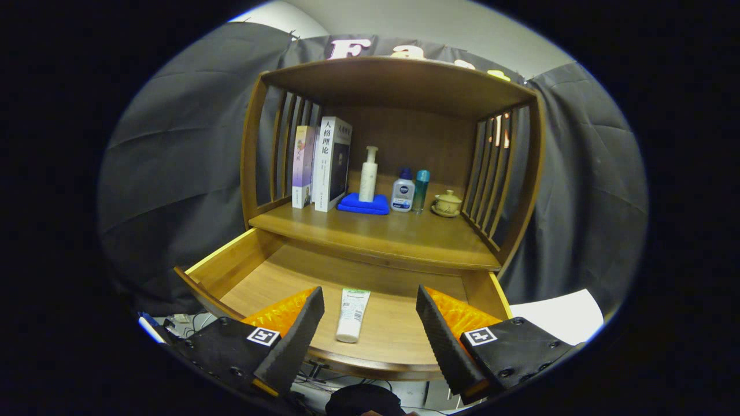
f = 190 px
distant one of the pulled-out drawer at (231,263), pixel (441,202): Pixel (441,202).
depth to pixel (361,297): 325 mm.
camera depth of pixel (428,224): 462 mm.
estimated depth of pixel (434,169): 576 mm.
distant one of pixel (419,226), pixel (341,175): Pixel (341,175).
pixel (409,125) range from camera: 537 mm.
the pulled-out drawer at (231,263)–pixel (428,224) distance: 459 mm.
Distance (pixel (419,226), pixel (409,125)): 375 mm.
